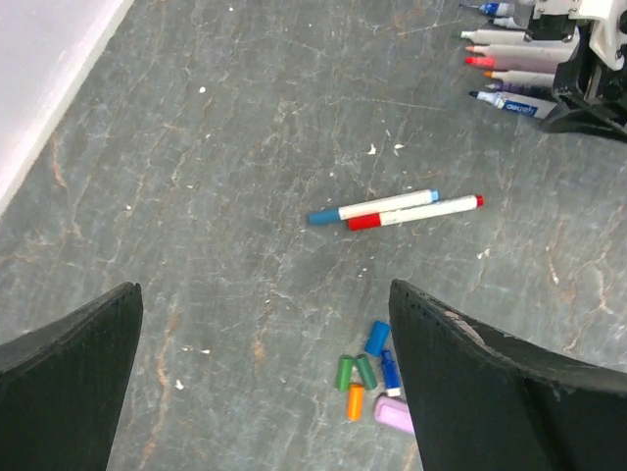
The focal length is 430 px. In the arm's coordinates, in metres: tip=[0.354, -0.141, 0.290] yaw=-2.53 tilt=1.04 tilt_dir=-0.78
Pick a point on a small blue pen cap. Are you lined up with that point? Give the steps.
Small blue pen cap: pixel (379, 334)
Where the gripper would land, going straight down: (350, 291)
Gap right in the picture ≈ 0.027 m
Gap up in the picture ≈ -0.040 m
Picture right, in the arm's axes = (cos(yaw), sin(yaw)) = (cos(-2.53), sin(-2.53)) = (-0.819, -0.574)
Picture up, in the arm's axes = (-sin(yaw), cos(yaw)) = (0.574, -0.819)
Move = gap right × picture right + gap up × picture up = 0.027 × (-0.819, -0.574) + (-0.040) × (0.574, -0.819) = (-0.045, 0.017) m
Target = tip + move = (0.354, -0.141) + (-0.045, 0.017) = (0.309, -0.124) m
Distance to move = √((-0.045)² + 0.017²) = 0.048 m
Lined up (within 0.02 m)? 0.048 ≥ 0.02, so no
